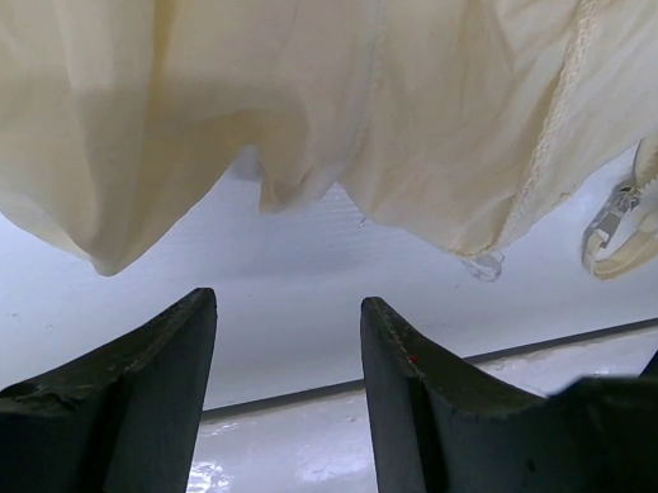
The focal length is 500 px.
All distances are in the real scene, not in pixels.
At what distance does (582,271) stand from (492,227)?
0.125 metres

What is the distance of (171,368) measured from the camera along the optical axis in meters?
0.104

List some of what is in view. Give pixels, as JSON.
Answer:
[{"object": "jacket", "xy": [218, 53]}, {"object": "small clear toggle", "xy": [483, 266]}]

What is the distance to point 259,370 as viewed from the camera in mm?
248

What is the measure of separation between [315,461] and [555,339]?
167mm

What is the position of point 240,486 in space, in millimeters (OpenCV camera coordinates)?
(-55, 147, 302)

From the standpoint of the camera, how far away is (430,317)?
26.2cm

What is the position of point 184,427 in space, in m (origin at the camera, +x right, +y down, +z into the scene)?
(-0.034, 0.042, 0.115)

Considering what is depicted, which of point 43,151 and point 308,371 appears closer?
point 43,151

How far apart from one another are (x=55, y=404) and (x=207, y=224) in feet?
0.417

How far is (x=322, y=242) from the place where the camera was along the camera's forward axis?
0.687ft

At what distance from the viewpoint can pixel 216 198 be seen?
0.181 meters

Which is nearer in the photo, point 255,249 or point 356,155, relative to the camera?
point 356,155

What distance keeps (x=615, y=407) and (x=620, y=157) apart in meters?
0.232

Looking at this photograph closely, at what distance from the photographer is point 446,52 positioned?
0.535 feet

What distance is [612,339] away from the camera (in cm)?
32.2

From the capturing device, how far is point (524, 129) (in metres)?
0.154

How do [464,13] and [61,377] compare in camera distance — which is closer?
[61,377]
